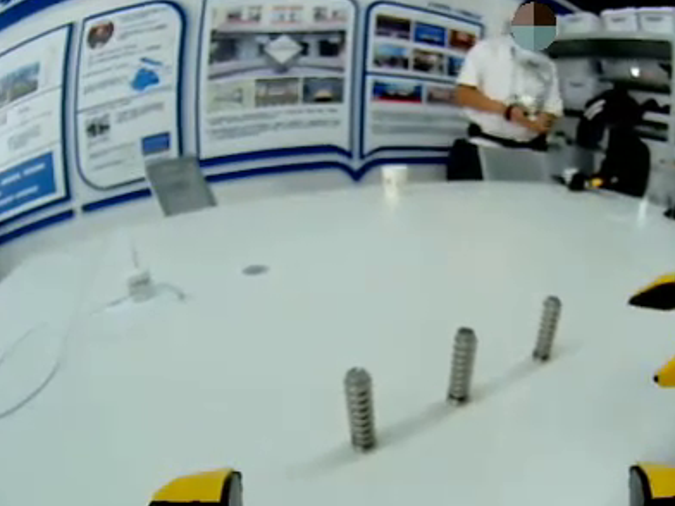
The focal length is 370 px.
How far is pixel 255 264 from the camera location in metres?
0.542

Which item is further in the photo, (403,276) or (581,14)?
(581,14)

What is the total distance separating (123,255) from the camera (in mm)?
666

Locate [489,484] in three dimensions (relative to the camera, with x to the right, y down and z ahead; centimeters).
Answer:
(8.1, 13.2, 16.3)

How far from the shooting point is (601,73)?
262.2 cm

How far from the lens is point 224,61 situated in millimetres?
1858

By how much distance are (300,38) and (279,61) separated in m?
0.189

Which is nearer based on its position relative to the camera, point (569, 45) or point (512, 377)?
point (512, 377)

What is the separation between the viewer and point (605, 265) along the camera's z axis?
1.538ft

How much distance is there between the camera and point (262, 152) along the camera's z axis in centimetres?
213.2

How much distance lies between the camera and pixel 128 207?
1.919m

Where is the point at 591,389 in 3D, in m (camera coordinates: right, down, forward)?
(0.196, 0.106, 0.220)

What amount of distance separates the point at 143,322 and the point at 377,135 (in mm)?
2200

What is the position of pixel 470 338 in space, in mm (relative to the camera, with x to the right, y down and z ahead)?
(84, 54, 217)

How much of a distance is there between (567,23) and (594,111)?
2.737 feet

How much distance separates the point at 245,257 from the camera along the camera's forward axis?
575 millimetres

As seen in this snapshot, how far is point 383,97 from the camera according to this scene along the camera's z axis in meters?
2.273

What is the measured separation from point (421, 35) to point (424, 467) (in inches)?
104.36

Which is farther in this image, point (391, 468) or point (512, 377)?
point (512, 377)

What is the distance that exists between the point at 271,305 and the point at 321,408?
0.600ft

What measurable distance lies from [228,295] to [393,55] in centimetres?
227.3

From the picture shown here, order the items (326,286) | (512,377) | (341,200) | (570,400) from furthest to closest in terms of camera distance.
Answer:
1. (341,200)
2. (326,286)
3. (512,377)
4. (570,400)

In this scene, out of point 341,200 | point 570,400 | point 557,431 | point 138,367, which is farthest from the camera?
point 341,200
